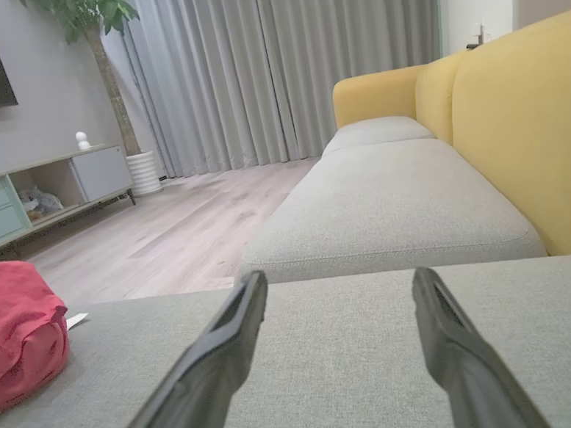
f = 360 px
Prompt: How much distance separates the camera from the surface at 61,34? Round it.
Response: Around 315 cm

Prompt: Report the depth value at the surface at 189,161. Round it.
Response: Around 406 cm

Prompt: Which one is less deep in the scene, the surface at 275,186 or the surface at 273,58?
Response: The surface at 275,186

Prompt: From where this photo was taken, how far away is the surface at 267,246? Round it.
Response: Around 70 cm

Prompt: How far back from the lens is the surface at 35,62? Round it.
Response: Around 289 cm

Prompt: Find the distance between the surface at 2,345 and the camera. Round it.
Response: Around 34 cm

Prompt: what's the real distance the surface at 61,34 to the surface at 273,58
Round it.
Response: Around 169 cm

